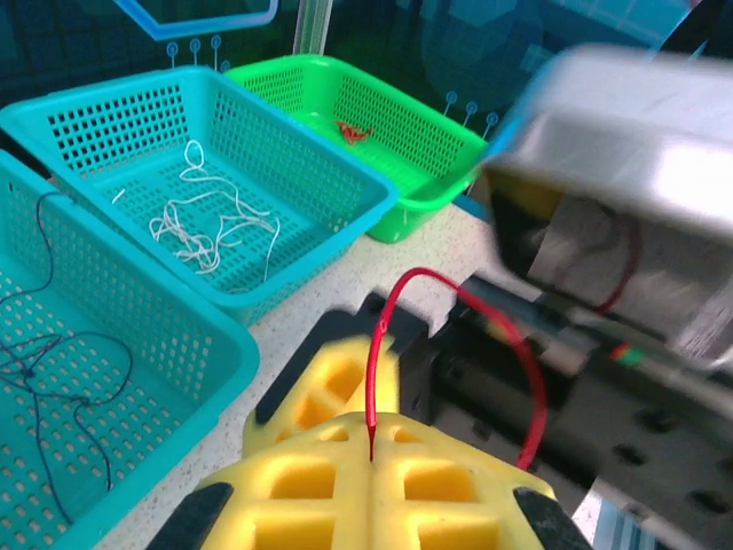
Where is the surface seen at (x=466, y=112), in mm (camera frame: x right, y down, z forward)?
(157, -252, 694)

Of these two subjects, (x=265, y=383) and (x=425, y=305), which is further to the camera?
(x=425, y=305)

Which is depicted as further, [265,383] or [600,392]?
[265,383]

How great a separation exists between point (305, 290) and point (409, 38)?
441 mm

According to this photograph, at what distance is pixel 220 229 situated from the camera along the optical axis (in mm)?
538

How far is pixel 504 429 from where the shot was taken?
0.446 feet

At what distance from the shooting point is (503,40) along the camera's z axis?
0.614 m

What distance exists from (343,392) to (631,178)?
0.272 feet

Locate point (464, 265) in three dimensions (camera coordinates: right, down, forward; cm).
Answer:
(13.6, -1.3, 61.9)

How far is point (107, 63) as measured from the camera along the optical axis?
0.521 meters

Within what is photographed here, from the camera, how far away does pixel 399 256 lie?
59.7 cm

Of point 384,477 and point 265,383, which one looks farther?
point 265,383

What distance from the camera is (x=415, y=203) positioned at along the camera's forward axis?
525mm

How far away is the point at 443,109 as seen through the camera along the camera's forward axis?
71.2 cm

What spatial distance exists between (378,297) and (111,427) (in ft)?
1.085

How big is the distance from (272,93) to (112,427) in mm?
542

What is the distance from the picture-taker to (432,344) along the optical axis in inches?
5.48

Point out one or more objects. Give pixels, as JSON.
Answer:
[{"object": "red wire", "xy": [512, 329]}]
